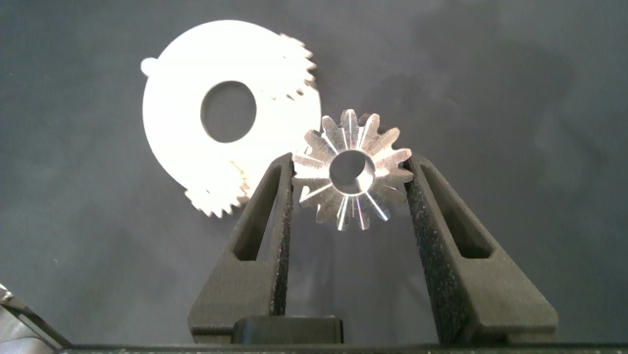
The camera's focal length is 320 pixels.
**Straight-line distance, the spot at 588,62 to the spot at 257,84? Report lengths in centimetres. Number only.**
24.1

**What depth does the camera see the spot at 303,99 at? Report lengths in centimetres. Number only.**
24.0

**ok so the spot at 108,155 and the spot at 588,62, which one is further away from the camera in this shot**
spot at 108,155

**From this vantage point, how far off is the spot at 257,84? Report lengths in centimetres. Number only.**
24.2

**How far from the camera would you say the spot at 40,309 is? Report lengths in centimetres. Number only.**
28.0

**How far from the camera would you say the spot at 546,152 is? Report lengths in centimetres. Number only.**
23.3

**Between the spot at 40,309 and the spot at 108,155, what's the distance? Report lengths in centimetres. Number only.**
15.2

